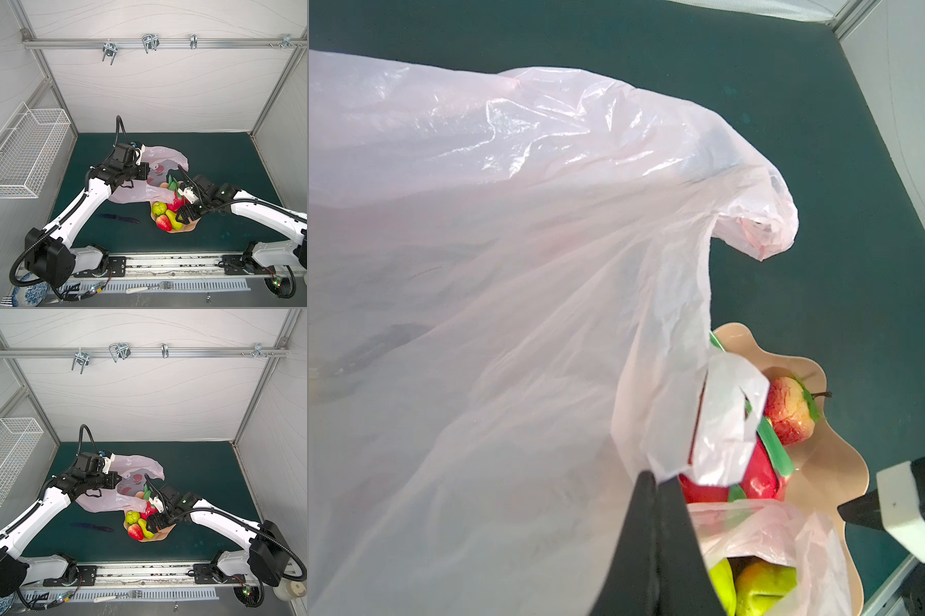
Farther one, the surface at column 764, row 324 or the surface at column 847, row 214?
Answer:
the surface at column 847, row 214
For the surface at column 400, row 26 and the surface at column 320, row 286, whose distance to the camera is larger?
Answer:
the surface at column 400, row 26
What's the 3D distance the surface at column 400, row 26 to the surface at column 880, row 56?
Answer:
72.7 centimetres
